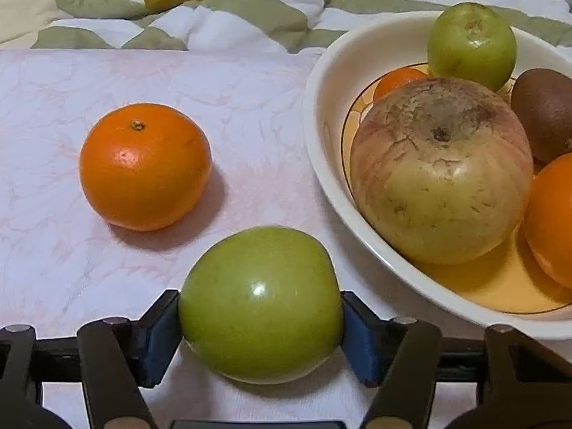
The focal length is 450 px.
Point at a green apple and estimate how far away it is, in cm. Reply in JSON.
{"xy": [259, 301], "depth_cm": 11.6}
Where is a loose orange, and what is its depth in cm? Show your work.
Pixel: (146, 163)
Edge pixels: (117, 227), (170, 107)
Apparent size = √((170 - 117)² + (227 - 107)²) = 131 px
True size ≈ 5.5 cm
Distance = focal length × true size / apparent size = 450 × 5.5 / 131 = 18.9 cm
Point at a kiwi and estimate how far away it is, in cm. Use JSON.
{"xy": [556, 113], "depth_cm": 18.2}
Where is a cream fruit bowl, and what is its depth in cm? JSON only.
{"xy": [327, 160], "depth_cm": 17.4}
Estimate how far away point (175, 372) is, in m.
0.160
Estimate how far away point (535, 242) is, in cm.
15.7
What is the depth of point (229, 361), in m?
0.119
